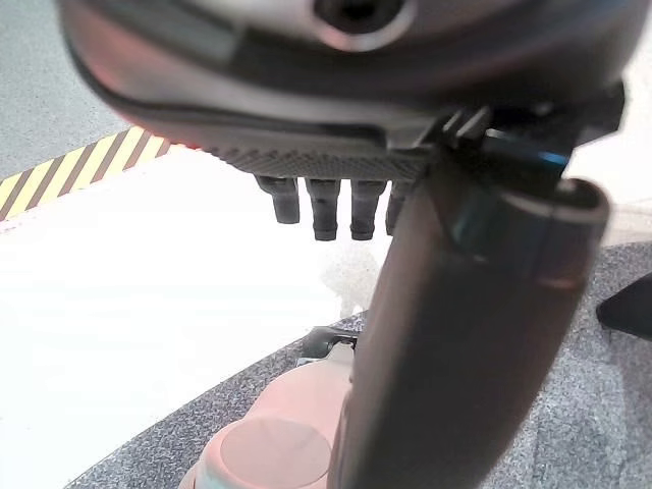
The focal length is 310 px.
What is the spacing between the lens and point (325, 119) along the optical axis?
63 millimetres

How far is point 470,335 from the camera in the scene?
0.06m

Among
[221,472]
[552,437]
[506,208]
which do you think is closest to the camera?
[506,208]

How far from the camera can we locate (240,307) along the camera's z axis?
0.54 meters

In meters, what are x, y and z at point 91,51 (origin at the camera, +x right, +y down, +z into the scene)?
(-0.052, -0.043, 0.064)

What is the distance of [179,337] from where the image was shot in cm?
52.9

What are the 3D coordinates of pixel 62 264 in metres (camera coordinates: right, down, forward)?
(-0.511, 0.014, 0.562)

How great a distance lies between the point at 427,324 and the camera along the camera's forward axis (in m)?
0.07

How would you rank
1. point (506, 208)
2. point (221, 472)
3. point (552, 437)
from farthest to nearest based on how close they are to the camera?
1. point (552, 437)
2. point (221, 472)
3. point (506, 208)

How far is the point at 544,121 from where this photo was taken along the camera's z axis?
0.07m

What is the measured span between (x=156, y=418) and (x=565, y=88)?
632mm

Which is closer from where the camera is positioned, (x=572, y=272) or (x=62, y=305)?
(x=572, y=272)

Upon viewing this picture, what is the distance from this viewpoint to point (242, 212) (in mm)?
573

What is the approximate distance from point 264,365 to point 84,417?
30.3 cm

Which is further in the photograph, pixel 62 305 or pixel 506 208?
pixel 62 305

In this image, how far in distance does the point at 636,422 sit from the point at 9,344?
3.461ft

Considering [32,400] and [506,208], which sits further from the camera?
[32,400]

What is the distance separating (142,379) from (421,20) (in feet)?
2.04

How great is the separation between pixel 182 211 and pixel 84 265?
0.20m

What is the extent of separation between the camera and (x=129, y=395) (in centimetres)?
50.8

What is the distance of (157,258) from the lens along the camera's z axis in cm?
56.2

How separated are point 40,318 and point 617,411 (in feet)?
3.23

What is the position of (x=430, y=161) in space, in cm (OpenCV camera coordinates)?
(2.0, -2.1, 6.9)
